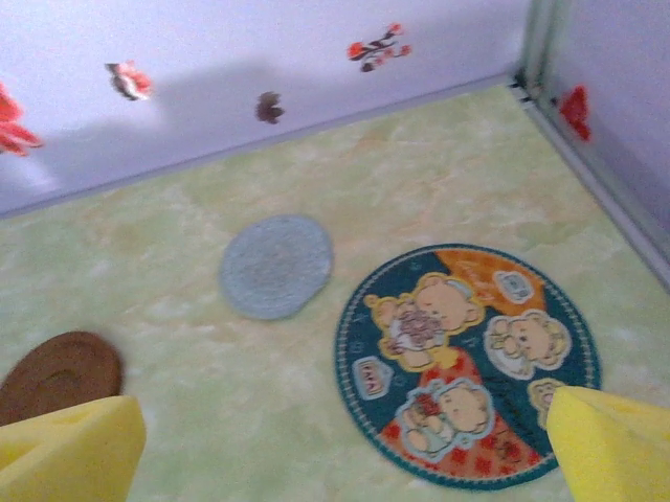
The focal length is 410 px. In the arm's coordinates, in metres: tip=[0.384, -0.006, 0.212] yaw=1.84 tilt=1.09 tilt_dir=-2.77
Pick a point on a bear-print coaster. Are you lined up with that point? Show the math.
Bear-print coaster: pixel (459, 340)
Going straight down, the gripper lands: below the picture
Error right in the picture ~ 0.049 m
Error up in the picture ~ 0.101 m
Picture right, in the arm's axes = (cos(yaw), sin(yaw)) = (cos(1.84), sin(1.84)) = (-0.266, 0.964)
Picture up, in the arm's axes = (-sin(yaw), cos(yaw)) = (-0.964, -0.266)
Move = error right * picture right + error up * picture up = 0.049 * (-0.266, 0.964) + 0.101 * (-0.964, -0.266) = (-0.110, 0.020) m
New position = tip + move = (0.384, -0.006) + (-0.110, 0.020) = (0.274, 0.014) m
Distance to move = sqrt((-0.110)**2 + 0.020**2) = 0.112 m
Lined up (within 0.02 m)? 0.112 >= 0.02, so no
